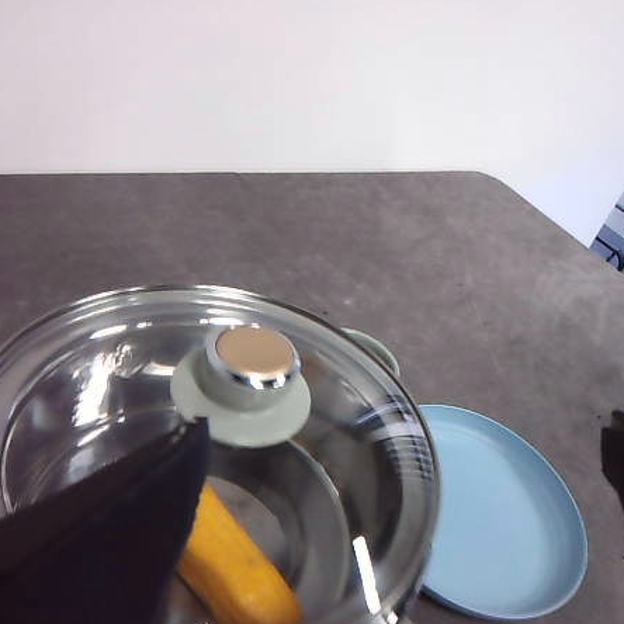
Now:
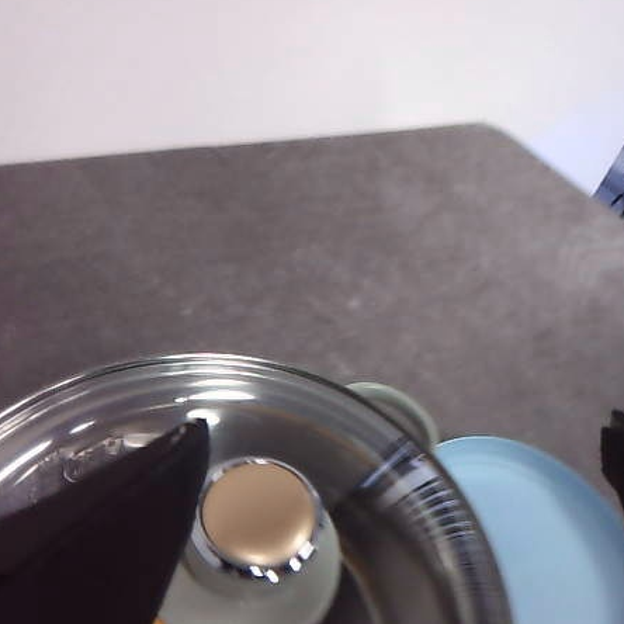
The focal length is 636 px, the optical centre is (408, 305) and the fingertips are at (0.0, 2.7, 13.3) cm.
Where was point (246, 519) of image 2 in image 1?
[246, 357]
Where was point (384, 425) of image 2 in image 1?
[356, 354]
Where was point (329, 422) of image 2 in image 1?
[312, 349]
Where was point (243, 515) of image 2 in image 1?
[245, 354]
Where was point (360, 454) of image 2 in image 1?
[333, 375]
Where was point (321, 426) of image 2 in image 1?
[304, 352]
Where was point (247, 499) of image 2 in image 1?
[248, 347]
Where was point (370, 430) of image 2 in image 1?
[346, 358]
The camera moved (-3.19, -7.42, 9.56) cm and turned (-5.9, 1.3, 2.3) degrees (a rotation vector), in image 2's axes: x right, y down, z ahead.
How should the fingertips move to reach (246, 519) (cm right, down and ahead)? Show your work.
Same point in image 1: (246, 357)
Lens distortion: small
Without the rotation = (246, 357) rotated by (5.9, -1.3, -2.3) degrees = (232, 298)
Disparity in y = 298 - 519 = -221 px
Pixels from centre = 298 - 305 = -7 px
Depth = (focal length × move down - pixels from centre × move ahead) / disparity = (636 × (-7.42) - (-7) × 9.56) / (-221) = (-4719.12 - (-66.92)) / (-221) = -4652.2 / (-221) = 21.1 cm
Right of the camera = (x - centre x) × depth / focal length = (246 - 408) × 21.1 / 636 = -5.4 cm
Down from the camera = (y - centre y) × depth / focal length = (519 - 305) × 21.1 / 636 = 7.1 cm
Offset = (right, down, depth) - fingertips = (-5.4, 7.1, 21.1) - (0.0, 2.7, 13.3) = (-5.4, 4.4, 7.8) cm
If I closed now, would that point be between the fingertips? no
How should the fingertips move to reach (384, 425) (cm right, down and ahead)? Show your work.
Same point in image 1: (356, 354)
Lens distortion: small
Without the rotation = (356, 354) rotated by (5.9, -1.3, -2.3) degrees = (342, 291)
Disparity in y = 291 - 425 = -134 px
Pixels from centre = 291 - 305 = -14 px
Depth = (focal length × move down - pixels from centre × move ahead) / disparity = (636 × (-7.42) - (-14) × 9.56) / (-134) = (-4719.12 - (-133.84)) / (-134) = -4585.28 / (-134) = 34.2 cm
Right of the camera = (x - centre x) × depth / focal length = (384 - 408) × 34.2 / 636 = -1.3 cm
Down from the camera = (y - centre y) × depth / focal length = (425 - 305) × 34.2 / 636 = 6.5 cm
Offset = (right, down, depth) - fingertips = (-1.3, 6.5, 34.2) - (0.0, 2.7, 13.3) = (-1.3, 3.8, 20.9) cm
If I closed now, would that point be between the fingertips? no
